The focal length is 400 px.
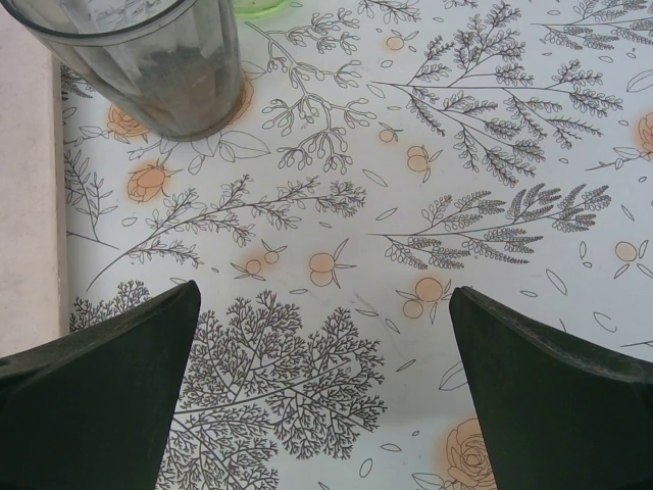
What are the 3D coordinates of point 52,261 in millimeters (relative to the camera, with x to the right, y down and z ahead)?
(-122, 8, 176)

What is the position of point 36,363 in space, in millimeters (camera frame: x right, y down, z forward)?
(-56, 23, 76)

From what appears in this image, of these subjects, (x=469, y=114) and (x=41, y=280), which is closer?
(x=41, y=280)

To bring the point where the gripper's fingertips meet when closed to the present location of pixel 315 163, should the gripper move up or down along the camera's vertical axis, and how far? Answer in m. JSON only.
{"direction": "up", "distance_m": 0.057}

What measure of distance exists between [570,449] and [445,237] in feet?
0.367

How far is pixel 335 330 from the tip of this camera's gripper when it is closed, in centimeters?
2.7

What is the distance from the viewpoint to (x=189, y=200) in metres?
0.187

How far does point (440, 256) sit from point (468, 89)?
89mm

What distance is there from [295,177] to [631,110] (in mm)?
168

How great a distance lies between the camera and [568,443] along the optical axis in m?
0.077

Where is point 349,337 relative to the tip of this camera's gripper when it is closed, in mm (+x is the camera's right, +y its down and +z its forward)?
(11, 20, 20)

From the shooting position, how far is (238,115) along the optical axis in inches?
7.85

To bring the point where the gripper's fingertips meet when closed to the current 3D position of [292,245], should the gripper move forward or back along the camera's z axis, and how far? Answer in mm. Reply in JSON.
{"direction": "forward", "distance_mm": 31}

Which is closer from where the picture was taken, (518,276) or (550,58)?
(518,276)

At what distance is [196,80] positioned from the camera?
0.155 meters

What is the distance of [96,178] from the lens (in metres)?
0.191

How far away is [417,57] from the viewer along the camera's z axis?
8.11 inches

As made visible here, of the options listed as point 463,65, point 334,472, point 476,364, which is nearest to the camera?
point 476,364

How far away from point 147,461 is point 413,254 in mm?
124

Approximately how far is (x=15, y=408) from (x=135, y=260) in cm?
12.4

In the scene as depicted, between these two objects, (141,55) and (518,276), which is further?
(518,276)

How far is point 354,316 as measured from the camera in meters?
0.171

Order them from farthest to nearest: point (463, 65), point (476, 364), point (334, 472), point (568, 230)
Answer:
point (463, 65), point (568, 230), point (334, 472), point (476, 364)

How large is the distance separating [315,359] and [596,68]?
0.200m

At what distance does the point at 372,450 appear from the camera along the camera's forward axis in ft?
0.515

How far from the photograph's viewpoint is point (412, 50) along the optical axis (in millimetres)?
207

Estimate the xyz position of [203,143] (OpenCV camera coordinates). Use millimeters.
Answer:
(-61, -49, 195)
